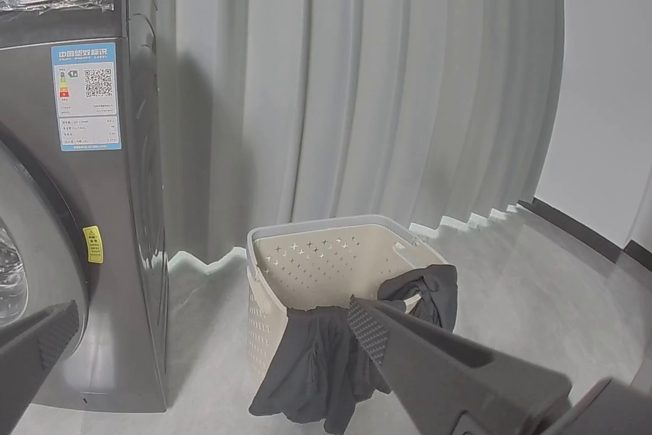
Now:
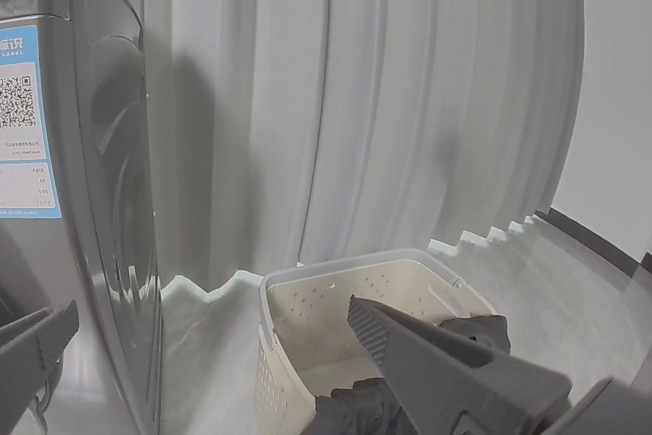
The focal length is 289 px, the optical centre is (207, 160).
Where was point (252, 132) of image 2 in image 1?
[245, 122]
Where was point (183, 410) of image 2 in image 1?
[186, 358]
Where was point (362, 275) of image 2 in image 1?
[335, 236]
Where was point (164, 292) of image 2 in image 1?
[170, 264]
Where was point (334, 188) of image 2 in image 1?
[317, 171]
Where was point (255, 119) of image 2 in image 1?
[247, 111]
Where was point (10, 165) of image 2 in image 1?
[94, 118]
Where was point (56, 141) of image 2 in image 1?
[122, 104]
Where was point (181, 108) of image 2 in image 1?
[185, 101]
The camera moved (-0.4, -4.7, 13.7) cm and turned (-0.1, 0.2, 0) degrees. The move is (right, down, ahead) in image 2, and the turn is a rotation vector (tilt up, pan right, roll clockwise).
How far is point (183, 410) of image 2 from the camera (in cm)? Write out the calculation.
Match in image 1: (186, 358)
Lens distortion: too large to triangulate
Estimated depth ≈ 50.9 cm
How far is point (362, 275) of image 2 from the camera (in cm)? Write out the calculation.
Match in image 1: (335, 236)
Lens distortion: too large to triangulate
Estimated depth ≈ 50.5 cm
